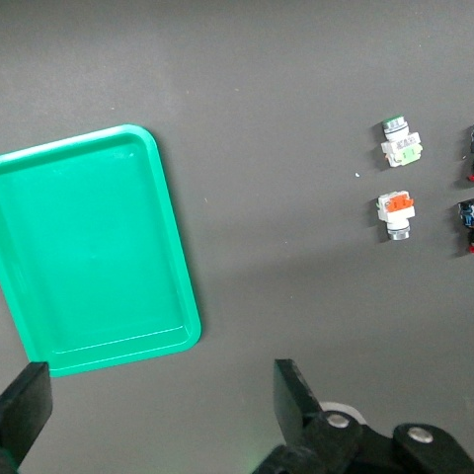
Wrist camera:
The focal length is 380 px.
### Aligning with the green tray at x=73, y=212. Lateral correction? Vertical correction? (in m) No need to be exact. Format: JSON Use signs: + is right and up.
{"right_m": -0.15, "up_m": 0.07}

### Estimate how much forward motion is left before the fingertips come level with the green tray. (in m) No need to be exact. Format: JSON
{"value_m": 0.39}

